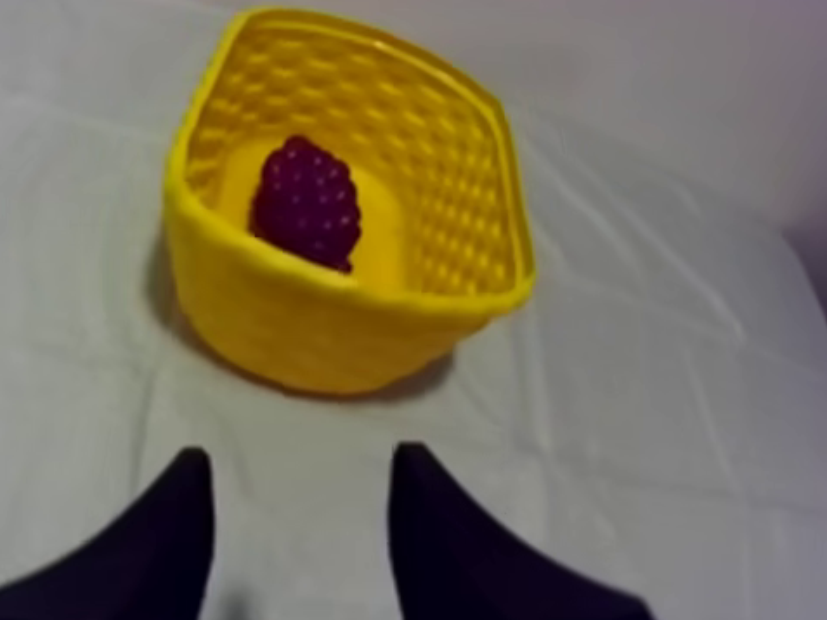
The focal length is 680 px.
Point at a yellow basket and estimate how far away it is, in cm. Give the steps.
Location: (264, 326)
Opposite edges: (173, 141), (529, 293)
Size in pixels = √((529 - 173)² + (293 - 141)²) = 387 px
Actual size ≈ 17.1 cm
Distance from the camera = focal length · actual size / size in pixels = 680 · 17.1 / 387 = 30.0 cm
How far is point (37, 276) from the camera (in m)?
0.34
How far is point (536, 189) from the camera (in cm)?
53.6
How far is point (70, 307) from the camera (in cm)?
33.6
